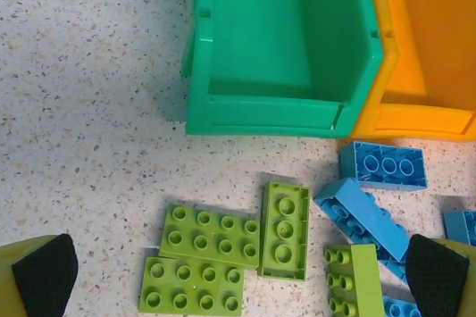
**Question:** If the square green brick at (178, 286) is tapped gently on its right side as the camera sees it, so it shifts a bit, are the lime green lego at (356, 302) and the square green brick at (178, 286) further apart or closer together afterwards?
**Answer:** Further apart.

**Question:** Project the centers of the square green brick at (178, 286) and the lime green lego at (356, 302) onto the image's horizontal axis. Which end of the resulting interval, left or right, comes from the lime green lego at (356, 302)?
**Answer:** Right.

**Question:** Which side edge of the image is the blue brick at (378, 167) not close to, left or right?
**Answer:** Left.

